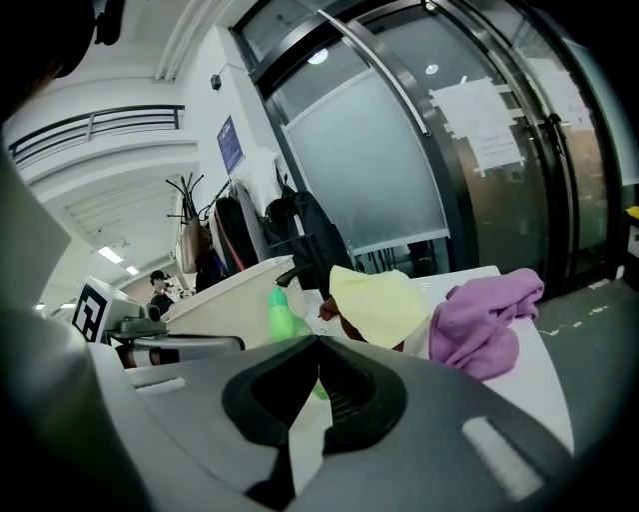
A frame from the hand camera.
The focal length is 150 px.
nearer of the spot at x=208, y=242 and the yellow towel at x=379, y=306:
The yellow towel at x=379, y=306.
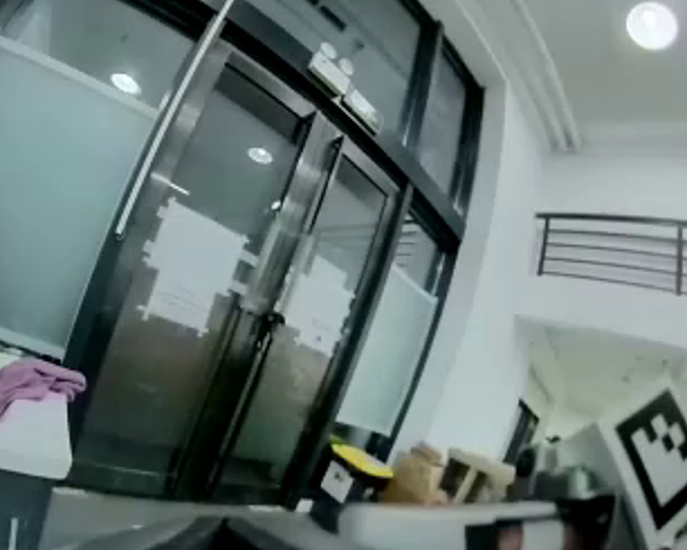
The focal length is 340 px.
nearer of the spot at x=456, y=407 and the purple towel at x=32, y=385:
The purple towel at x=32, y=385.
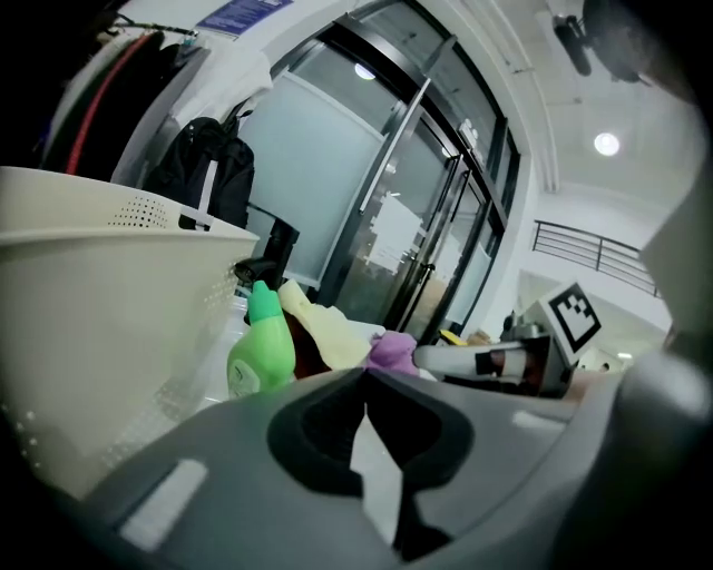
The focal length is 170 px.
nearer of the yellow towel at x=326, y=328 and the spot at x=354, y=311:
The yellow towel at x=326, y=328.
